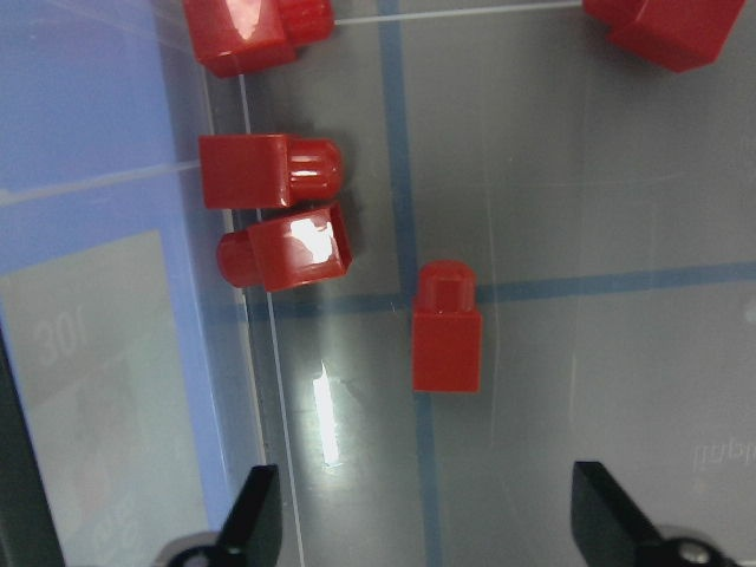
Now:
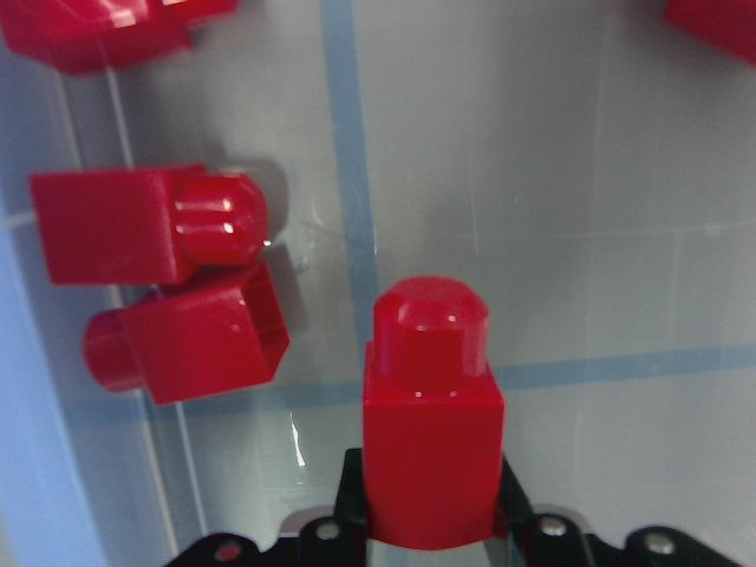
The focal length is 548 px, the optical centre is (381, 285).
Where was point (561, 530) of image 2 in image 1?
on the gripper
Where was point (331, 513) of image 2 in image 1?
on the gripper
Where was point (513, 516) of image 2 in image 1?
on the gripper
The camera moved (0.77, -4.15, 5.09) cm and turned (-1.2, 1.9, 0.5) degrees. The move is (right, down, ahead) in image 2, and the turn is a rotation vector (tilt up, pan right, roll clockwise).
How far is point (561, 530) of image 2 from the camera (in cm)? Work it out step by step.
In image 1: it moves with the camera, so can't triangulate
Estimated depth ~ 11.1 cm
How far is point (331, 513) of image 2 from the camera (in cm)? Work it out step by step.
In image 1: it moves with the camera, so can't triangulate
Estimated depth ~ 12.4 cm
